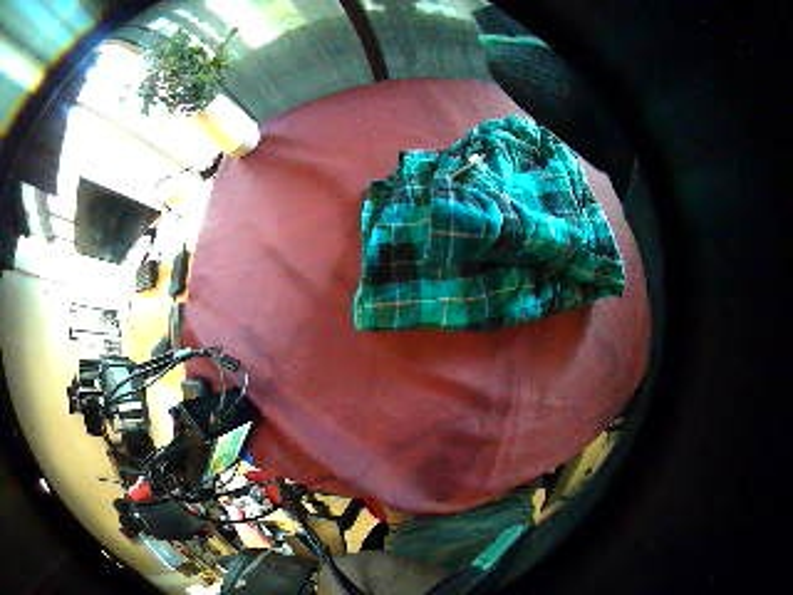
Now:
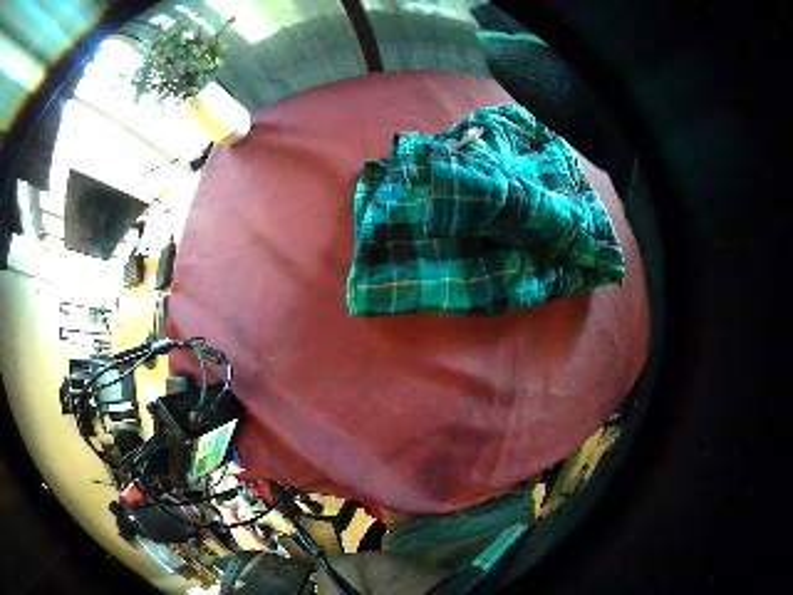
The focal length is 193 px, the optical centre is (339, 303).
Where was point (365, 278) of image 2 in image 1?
[371, 297]
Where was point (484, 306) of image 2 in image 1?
[480, 323]
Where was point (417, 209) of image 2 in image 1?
[420, 229]
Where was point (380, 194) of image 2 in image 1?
[385, 216]
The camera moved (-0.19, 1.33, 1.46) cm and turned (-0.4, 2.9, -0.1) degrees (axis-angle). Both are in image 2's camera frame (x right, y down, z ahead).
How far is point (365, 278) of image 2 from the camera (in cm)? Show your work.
In image 1: (371, 297)
Lens distortion: small
With the camera's turn undone = (371, 297) rotated by (0.4, -2.9, 0.1) degrees = (361, 296)
Disparity in y = 296 − 278 = 18 px
Pixels from centre = 296 − 303 = -7 px
Depth = (focal length × move down − pixels from centre × move ahead) ÷ disparity = (193 × 1.33 − (-7) × 1.46) ÷ 18 = (256.69 − (-10.22)) ÷ 18 = 266.91 ÷ 18 = 14.8 cm
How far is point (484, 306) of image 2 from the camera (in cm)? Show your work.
In image 1: (480, 323)
Lens distortion: too large to triangulate
Estimated depth ≈ 13.1 cm
